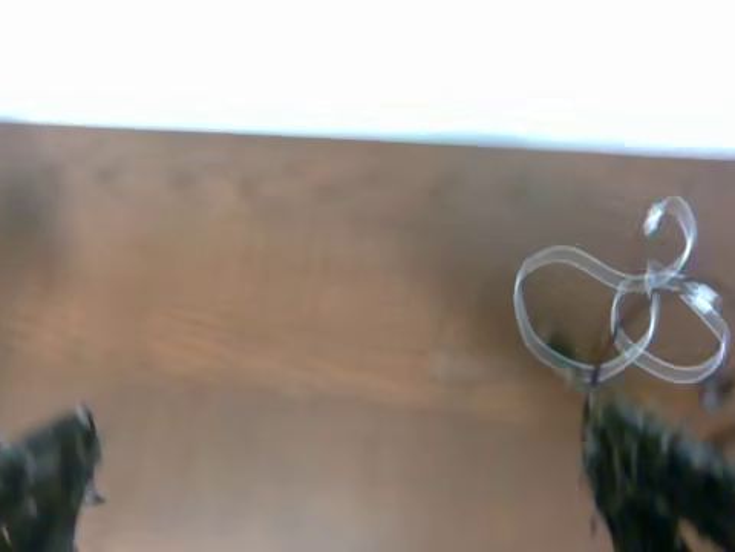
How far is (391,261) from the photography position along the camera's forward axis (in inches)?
22.05

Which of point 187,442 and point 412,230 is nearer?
point 187,442

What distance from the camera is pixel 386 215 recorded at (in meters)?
0.590

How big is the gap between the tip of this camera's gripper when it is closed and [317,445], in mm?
391

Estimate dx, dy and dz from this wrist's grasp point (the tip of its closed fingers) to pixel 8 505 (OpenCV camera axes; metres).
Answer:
(-0.046, 0.000, -0.024)

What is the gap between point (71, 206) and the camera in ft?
2.016

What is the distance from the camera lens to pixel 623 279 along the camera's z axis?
540mm

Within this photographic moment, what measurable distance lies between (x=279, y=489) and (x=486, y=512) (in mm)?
181

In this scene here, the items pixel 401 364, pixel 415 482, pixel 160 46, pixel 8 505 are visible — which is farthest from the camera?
pixel 160 46

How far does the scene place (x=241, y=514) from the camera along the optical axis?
0.435 m

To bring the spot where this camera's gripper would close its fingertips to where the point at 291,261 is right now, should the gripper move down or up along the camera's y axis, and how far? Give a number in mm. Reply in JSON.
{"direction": "up", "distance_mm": 51}

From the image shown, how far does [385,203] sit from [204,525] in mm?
389

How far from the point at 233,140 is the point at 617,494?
2.152ft

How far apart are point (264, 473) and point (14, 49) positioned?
0.638 meters

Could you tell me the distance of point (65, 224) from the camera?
1.966 ft

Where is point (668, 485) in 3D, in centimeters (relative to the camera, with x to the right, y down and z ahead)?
(4.3, 3.0, 7.4)

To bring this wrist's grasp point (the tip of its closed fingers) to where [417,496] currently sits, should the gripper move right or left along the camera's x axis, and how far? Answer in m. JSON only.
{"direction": "right", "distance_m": 0.051}

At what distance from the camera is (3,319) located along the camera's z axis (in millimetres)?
536

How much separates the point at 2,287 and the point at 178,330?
9.39 inches

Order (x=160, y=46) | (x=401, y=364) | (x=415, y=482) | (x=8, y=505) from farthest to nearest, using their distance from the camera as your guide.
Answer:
(x=160, y=46), (x=401, y=364), (x=415, y=482), (x=8, y=505)

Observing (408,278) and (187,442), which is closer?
(187,442)

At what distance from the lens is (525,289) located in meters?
0.538

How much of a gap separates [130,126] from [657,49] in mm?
652

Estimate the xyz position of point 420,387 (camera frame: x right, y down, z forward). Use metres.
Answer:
(0.050, 0.108, 0.489)

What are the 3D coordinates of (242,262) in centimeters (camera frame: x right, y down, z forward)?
(-14.5, -1.5, 56.4)

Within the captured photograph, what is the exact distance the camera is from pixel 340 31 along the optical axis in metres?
0.550
